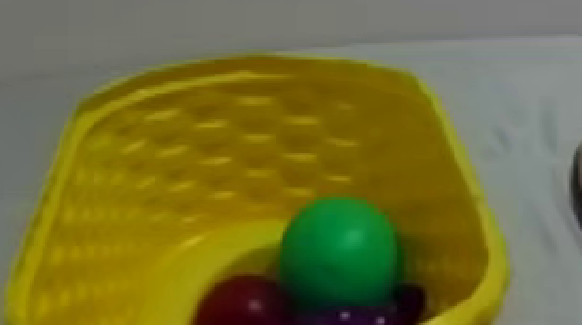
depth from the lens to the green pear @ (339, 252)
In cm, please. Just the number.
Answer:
32.7
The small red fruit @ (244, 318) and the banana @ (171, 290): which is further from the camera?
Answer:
banana
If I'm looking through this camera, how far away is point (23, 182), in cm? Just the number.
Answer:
52.0
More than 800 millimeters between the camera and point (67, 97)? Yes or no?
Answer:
no
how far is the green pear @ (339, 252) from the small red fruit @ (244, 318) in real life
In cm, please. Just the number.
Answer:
5.2
